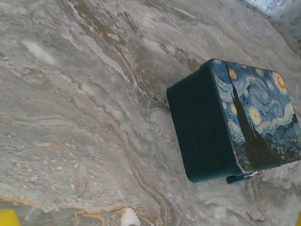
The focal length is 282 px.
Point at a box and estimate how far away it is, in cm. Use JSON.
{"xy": [236, 122], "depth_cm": 29.7}
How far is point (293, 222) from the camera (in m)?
0.444
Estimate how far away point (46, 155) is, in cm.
23.8
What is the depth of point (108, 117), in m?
0.290
